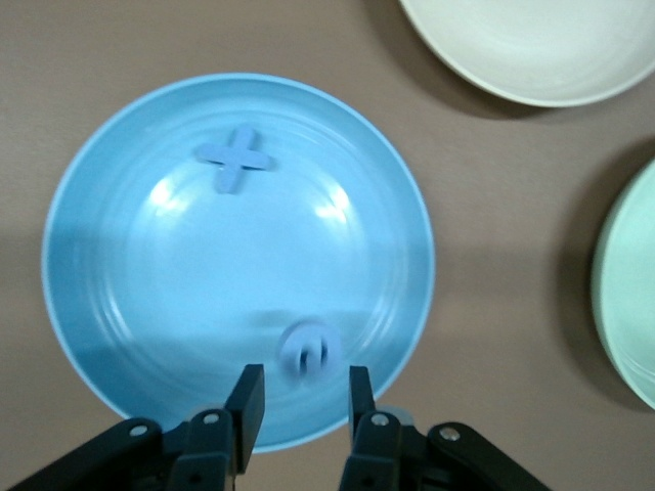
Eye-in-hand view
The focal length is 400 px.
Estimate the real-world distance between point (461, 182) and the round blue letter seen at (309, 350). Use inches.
5.4
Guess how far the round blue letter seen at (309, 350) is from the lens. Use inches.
9.0
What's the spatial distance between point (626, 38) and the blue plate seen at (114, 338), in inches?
13.4
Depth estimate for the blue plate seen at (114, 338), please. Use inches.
8.3
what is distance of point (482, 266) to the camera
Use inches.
9.8
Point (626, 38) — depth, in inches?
9.2
